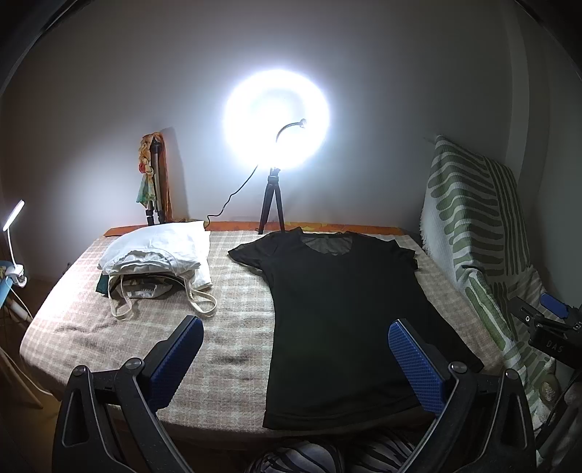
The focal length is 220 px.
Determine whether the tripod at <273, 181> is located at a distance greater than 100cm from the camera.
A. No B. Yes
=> A
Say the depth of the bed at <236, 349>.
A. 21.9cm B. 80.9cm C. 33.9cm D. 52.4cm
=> C
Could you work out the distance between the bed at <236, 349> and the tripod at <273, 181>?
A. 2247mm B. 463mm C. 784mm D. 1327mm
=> B
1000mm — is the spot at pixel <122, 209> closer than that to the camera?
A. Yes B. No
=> A
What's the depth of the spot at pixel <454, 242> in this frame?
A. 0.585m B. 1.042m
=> A
